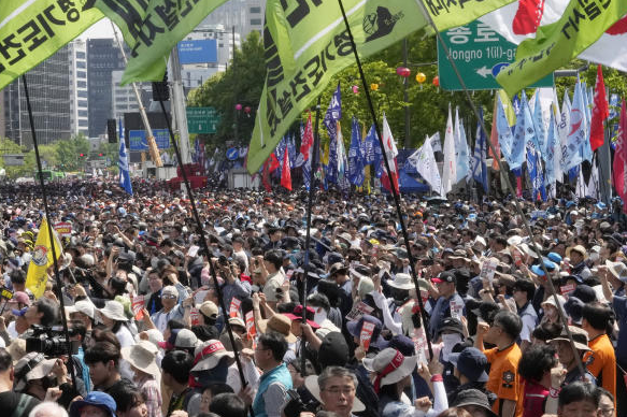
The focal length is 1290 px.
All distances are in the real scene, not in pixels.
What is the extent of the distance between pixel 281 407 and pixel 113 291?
6380 millimetres

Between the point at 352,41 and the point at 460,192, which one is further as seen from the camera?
the point at 460,192

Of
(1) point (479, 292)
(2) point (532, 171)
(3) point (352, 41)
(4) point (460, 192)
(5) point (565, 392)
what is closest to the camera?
(5) point (565, 392)

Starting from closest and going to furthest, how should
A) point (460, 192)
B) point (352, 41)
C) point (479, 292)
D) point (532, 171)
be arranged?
point (352, 41)
point (479, 292)
point (532, 171)
point (460, 192)

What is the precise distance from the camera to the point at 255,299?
33.7ft

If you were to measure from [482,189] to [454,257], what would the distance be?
41.6 meters

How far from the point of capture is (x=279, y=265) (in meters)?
13.4

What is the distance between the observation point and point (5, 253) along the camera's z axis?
21.3m

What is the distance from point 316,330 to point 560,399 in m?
2.59

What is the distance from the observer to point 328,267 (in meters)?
15.6

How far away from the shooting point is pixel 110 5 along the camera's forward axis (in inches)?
315

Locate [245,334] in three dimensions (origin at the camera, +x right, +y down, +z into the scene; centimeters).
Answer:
(-48, 89, 914)

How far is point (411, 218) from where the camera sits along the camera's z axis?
2783 cm

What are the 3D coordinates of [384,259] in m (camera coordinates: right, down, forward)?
(0.89, 0.64, 16.47)

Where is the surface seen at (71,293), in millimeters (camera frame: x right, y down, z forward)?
(-2320, 823, 12332)

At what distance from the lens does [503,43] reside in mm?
21635

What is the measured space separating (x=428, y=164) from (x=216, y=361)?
25055mm

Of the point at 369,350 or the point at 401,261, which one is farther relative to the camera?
the point at 401,261

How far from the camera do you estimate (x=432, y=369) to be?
7687 millimetres

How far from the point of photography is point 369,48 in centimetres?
839

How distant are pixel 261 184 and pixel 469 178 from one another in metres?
34.5

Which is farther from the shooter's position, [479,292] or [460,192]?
[460,192]

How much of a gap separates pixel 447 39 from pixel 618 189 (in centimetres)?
402
